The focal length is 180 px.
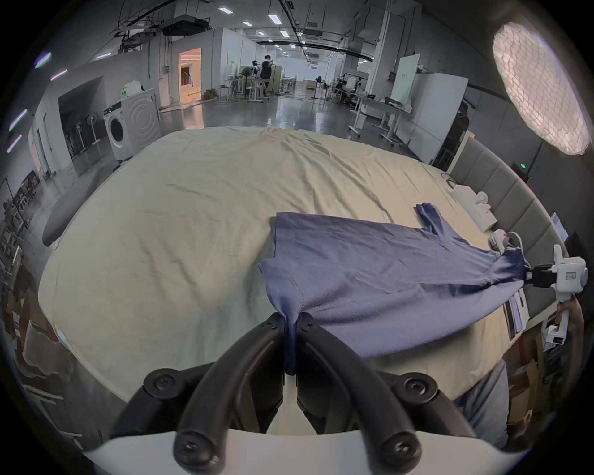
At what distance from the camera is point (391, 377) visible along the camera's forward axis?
0.050 meters

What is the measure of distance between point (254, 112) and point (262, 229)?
3.973m

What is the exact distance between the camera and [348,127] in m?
3.014

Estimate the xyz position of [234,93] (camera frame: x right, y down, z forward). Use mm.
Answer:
(-2141, -4942, 4386)

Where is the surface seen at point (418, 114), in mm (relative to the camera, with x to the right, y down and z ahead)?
(2423, -2466, 2369)

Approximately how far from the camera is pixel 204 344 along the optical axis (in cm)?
21.0

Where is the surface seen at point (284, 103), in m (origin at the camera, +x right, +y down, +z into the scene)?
(-0.376, -3.880, 4.068)

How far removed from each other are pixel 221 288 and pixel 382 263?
30.1 cm

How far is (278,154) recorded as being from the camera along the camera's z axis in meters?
0.614

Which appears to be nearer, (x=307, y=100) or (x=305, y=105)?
(x=305, y=105)

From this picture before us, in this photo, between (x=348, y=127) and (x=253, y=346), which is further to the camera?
(x=348, y=127)

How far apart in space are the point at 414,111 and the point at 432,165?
4.990 feet

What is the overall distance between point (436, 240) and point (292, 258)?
41.9 centimetres

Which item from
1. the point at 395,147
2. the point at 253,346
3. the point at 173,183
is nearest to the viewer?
the point at 253,346

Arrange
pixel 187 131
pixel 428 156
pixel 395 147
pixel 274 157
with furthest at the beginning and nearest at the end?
pixel 395 147
pixel 428 156
pixel 187 131
pixel 274 157

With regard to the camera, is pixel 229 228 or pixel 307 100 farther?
pixel 307 100

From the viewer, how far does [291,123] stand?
2.683m

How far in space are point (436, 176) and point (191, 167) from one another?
4.174 ft

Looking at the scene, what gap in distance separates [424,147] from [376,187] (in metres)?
3.040

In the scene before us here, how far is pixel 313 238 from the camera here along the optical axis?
0.338 m

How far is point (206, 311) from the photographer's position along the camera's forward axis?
244 mm

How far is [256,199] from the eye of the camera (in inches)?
16.85

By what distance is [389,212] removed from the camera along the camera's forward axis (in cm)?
47.5
